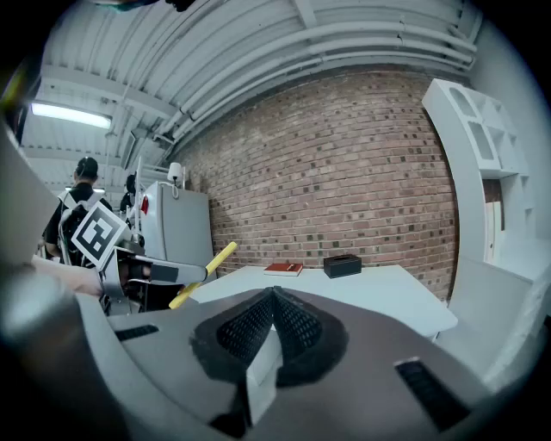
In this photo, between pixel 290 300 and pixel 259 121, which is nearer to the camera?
pixel 290 300

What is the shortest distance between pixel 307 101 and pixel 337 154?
1.944 feet

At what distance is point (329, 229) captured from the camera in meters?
0.853

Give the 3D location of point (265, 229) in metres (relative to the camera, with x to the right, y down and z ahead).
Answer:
(-0.087, 0.070, 1.051)

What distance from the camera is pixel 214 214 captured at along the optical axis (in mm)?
1298

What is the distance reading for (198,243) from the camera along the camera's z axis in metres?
1.091

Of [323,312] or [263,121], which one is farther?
[263,121]

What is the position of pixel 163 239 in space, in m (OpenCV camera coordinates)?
(-0.850, 0.136, 0.794)

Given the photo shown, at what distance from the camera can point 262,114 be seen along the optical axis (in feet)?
3.467

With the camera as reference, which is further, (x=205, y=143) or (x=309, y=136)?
(x=205, y=143)

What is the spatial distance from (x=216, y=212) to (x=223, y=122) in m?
1.082

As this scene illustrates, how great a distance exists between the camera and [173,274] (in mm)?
138

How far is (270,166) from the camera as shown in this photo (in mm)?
1025

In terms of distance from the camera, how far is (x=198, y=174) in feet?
4.712

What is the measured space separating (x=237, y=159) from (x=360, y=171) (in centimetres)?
106.5

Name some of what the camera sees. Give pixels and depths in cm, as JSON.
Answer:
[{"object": "table", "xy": [362, 289], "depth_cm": 49.3}, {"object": "utility knife", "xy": [219, 259], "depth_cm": 19.9}]

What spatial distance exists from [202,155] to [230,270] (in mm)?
1414

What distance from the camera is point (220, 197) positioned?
125.9 centimetres
